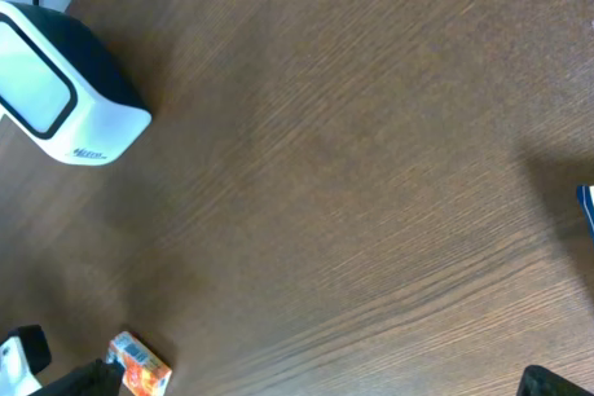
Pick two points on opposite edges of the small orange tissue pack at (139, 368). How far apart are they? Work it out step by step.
Actual size ≈ 8.2 cm
Opposite edges: (112, 339), (163, 393)
Size in pixels = √((163 - 112)² + (393 - 339)²) = 74 px
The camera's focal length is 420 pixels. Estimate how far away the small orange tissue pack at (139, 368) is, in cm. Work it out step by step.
Depth = focal length · actual size / size in pixels = 420 · 8.2 / 74 = 46.5 cm
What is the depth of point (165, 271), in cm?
43.6
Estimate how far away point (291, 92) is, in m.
0.33
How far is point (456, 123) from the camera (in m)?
0.29
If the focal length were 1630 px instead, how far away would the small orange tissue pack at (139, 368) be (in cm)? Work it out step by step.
Depth = focal length · actual size / size in pixels = 1630 · 8.2 / 74 = 180.6 cm
